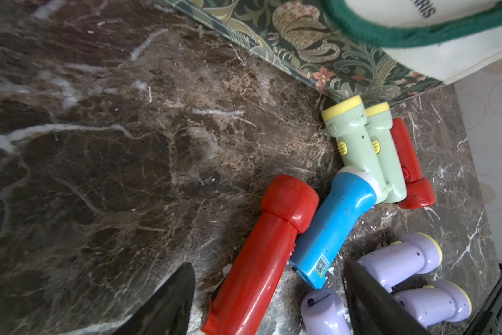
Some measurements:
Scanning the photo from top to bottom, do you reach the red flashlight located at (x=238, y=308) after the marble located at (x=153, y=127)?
yes
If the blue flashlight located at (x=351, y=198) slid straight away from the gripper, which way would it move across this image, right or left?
right
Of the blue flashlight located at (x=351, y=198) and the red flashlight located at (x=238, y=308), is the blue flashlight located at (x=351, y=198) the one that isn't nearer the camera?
yes
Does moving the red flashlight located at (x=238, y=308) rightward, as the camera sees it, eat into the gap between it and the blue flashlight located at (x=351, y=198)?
yes
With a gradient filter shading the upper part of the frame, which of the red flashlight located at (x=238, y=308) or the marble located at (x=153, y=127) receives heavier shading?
the marble
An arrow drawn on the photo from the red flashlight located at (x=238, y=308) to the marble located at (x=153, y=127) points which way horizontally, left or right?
left
